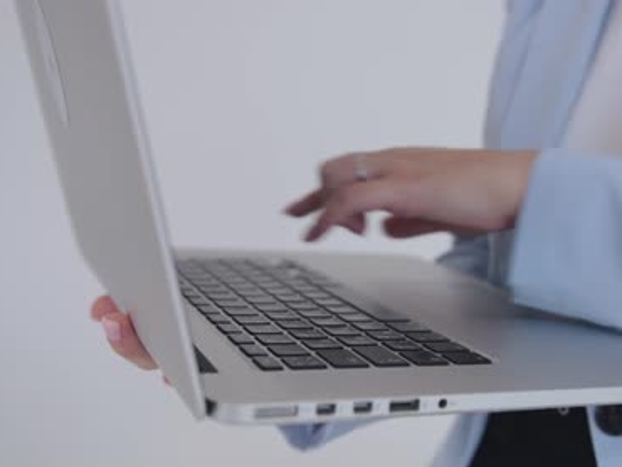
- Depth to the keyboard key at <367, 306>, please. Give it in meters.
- Roughly 0.854 meters from the viewpoint.
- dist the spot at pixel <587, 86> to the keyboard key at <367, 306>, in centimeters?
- It comes to 17.6 centimeters.
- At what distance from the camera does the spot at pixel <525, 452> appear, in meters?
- About 0.860 meters.
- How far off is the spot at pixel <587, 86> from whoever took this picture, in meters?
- About 0.902 meters.
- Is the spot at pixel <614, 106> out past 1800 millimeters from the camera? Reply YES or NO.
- NO
